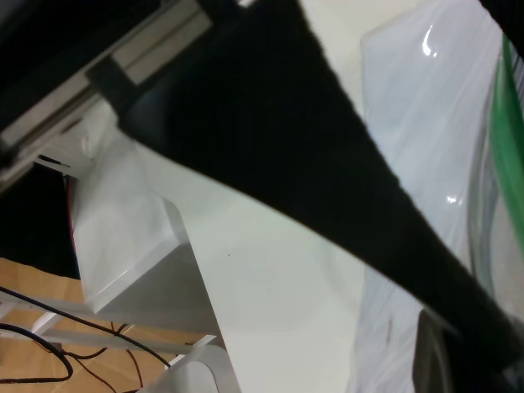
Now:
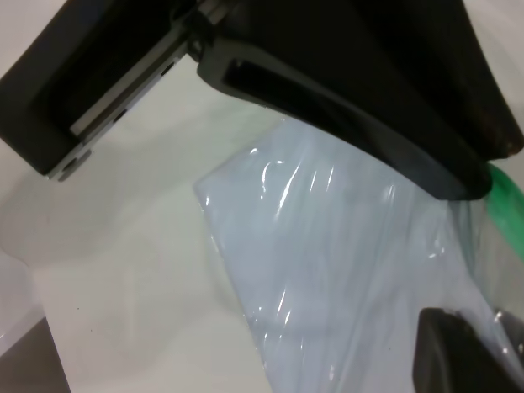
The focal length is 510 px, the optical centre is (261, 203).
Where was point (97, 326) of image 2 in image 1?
[245, 278]
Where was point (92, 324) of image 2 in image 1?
[240, 276]
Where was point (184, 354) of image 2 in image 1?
[340, 319]
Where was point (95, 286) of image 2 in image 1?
[243, 238]
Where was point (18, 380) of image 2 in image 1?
[142, 308]
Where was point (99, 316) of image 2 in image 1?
[248, 269]
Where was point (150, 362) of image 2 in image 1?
[303, 322]
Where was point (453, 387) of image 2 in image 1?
on the gripper
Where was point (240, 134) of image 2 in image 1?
[411, 83]
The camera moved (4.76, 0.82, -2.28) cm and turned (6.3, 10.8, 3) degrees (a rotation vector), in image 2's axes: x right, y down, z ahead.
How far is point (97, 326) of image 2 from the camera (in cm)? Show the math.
Same point in image 1: (245, 278)
Lens distortion: small
With the camera's turn undone = (245, 278) rotated by (-6.3, -10.8, -3) degrees = (151, 343)
Shift in x = 151 − 97 = 54 px
Pixels from centre = 151 − 261 = -110 px
Depth = (focal length × move right − pixels from centre × move ahead) ÷ shift = (510 × 4.76 − (-110) × (-2.28)) ÷ 54 = (2427.6 − 250.8) ÷ 54 = 2176.8 ÷ 54 = 40.3 cm
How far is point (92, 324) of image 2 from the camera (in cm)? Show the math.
Same point in image 1: (240, 276)
Lens distortion: small
With the camera's turn undone = (240, 276) rotated by (-6.3, -10.8, -3) degrees = (146, 341)
Shift in x = 146 − 92 = 54 px
Pixels from centre = 146 − 261 = -115 px
Depth = (focal length × move right − pixels from centre × move ahead) ÷ shift = (510 × 4.76 − (-115) × (-2.28)) ÷ 54 = (2427.6 − 262.2) ÷ 54 = 2165.4 ÷ 54 = 40.1 cm
